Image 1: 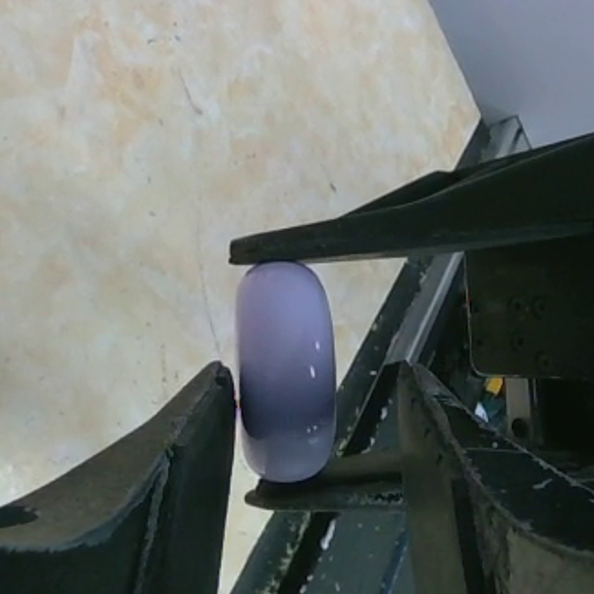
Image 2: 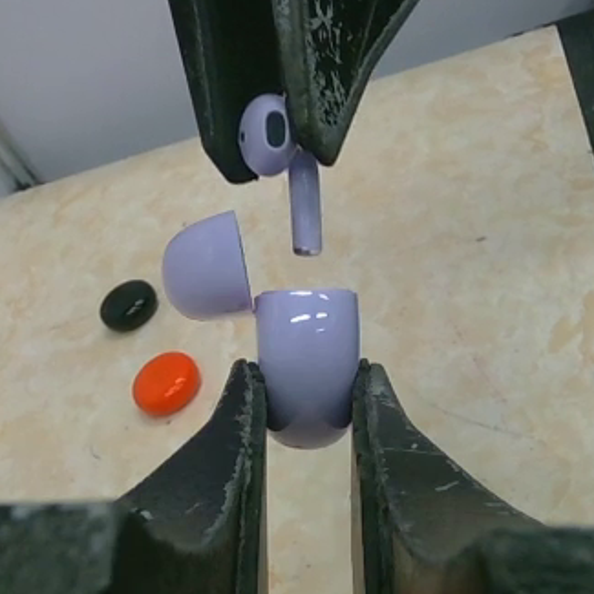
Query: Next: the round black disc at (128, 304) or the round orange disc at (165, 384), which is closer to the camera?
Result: The round orange disc.
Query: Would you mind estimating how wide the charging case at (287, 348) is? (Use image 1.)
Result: 2.0 cm.
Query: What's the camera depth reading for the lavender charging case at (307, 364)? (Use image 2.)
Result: 13.0 cm.
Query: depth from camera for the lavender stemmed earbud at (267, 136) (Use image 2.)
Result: 13.3 cm.
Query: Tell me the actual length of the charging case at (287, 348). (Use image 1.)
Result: 4.6 cm.
